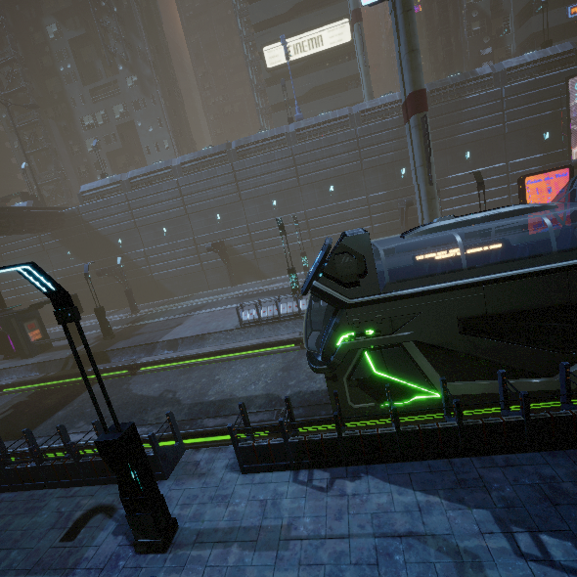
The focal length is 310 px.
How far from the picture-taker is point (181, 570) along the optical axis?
17.9 ft

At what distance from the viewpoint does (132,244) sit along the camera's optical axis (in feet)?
112

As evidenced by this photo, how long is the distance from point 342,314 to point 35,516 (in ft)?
28.8

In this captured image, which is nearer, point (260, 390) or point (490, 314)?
point (490, 314)

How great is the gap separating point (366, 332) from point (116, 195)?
113 ft

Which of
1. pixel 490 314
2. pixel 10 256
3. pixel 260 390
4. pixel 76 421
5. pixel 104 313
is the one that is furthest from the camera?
pixel 10 256

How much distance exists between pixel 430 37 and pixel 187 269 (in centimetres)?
4246

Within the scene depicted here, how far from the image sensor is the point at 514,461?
6.03 m

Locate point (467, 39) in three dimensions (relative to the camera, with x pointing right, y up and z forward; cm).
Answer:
(1973, 2739, 3444)

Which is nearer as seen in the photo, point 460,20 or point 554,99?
point 554,99

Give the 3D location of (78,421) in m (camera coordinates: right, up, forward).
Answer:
(-9.44, -5.96, 14.07)

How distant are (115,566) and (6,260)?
4405 cm

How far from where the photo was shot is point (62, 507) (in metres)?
7.58

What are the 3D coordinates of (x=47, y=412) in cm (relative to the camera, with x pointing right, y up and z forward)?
(-1214, -622, 1575)

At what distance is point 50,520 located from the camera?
23.8ft

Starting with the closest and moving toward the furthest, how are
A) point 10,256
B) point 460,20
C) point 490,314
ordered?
point 490,314, point 460,20, point 10,256

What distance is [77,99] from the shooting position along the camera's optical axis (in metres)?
45.2

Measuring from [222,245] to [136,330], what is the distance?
11.9 m

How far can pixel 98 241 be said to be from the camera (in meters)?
34.7

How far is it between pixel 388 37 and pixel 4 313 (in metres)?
78.6

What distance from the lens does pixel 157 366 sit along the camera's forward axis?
17794mm

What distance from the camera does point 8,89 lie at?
43.9 metres

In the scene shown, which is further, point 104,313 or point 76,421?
point 104,313
